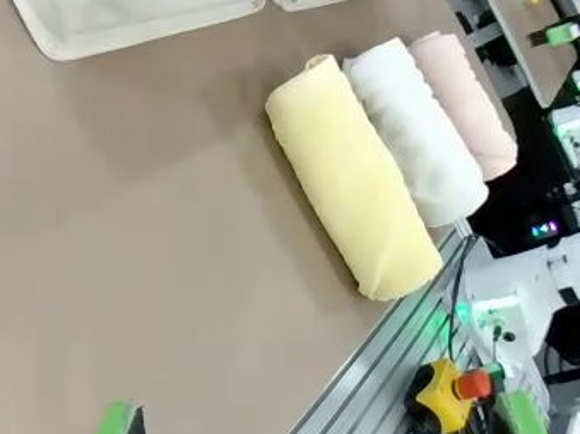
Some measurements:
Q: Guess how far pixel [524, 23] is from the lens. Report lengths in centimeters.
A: 205.1 cm.
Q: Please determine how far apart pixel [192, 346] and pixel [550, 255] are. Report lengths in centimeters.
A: 73.9 cm.
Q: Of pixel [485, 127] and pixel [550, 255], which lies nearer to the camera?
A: Pixel [485, 127].
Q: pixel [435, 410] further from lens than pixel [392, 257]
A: Yes.
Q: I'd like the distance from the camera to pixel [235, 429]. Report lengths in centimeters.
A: 40.7 cm.
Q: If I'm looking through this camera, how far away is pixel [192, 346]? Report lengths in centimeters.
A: 40.6 cm.
